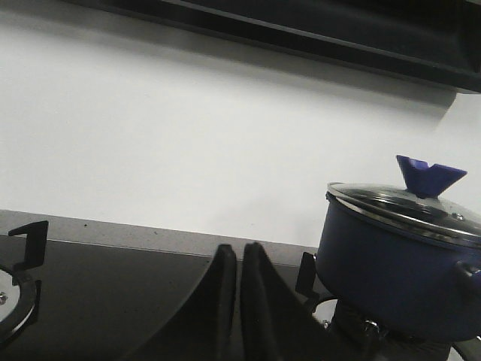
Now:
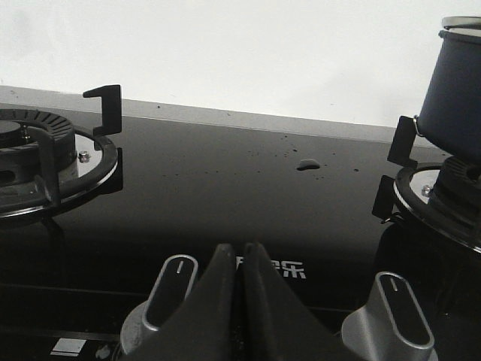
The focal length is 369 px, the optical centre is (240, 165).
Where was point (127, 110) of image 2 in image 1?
[52, 229]
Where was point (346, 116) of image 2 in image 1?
[265, 235]
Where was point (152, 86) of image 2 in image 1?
[81, 204]
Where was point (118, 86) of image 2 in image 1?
[45, 222]
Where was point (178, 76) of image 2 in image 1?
[108, 196]
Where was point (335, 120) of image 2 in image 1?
[255, 238]
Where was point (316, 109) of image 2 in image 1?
[238, 228]
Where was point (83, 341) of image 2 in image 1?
out of view
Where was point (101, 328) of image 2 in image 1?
out of view
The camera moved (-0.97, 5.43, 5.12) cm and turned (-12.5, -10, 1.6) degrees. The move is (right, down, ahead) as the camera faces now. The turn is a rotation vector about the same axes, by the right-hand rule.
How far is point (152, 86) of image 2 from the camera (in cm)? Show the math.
In image 1: (81, 204)
Lens distortion: small
Corrected for the turn = (81, 204) rotated by (12.5, 10, -1.6) degrees = (153, 126)
Shift in y = 126 − 86 = 40 px
Pixels from centre = 126 − 165 = -39 px
Depth = (focal length × move down − pixels from centre × move ahead) ÷ shift = (369 × 5.43 − (-39) × 5.12) ÷ 40 = (2003.67 − (-199.68)) ÷ 40 = 2203.35 ÷ 40 = 55.1 cm
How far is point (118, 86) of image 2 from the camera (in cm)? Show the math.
In image 1: (45, 222)
Lens distortion: small
Corrected for the turn = (45, 222) rotated by (12.5, 10, -1.6) degrees = (123, 144)
Shift in y = 144 − 86 = 58 px
Pixels from centre = 144 − 165 = -21 px
Depth = (focal length × move down − pixels from centre × move ahead) ÷ shift = (369 × 5.43 − (-21) × 5.12) ÷ 58 = (2003.67 − (-107.52)) ÷ 58 = 2111.19 ÷ 58 = 36.4 cm
